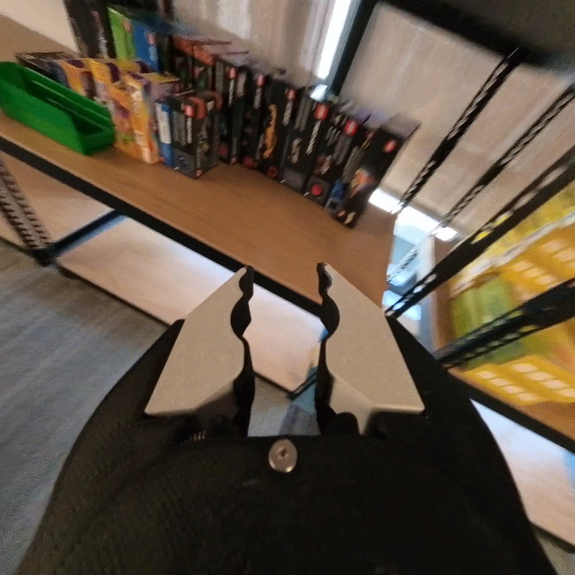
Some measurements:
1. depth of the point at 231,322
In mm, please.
around 92 mm
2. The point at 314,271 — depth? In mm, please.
around 632 mm
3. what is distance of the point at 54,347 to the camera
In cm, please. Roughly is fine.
around 93 cm
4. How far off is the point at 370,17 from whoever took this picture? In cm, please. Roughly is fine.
around 73 cm
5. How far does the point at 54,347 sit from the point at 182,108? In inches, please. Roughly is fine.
around 39 in
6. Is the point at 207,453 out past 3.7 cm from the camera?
yes
